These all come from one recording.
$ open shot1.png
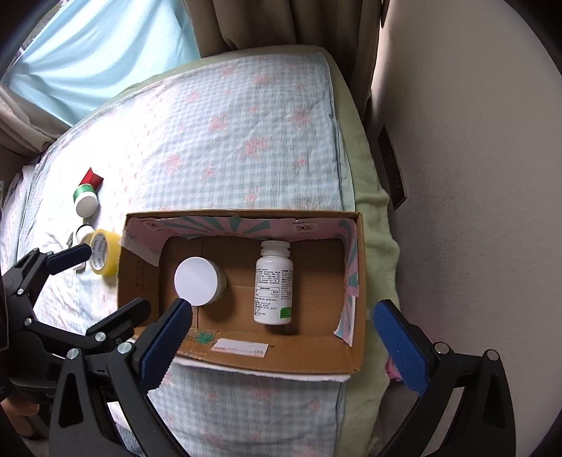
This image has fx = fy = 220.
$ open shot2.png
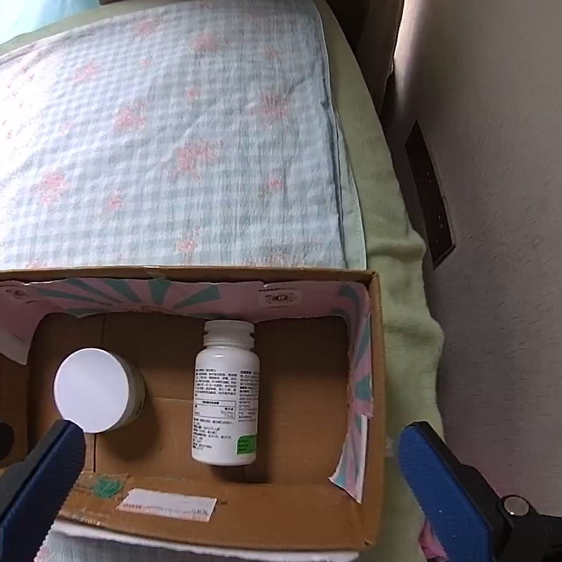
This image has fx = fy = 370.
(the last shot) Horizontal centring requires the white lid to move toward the right.
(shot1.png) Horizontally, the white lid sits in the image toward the left.
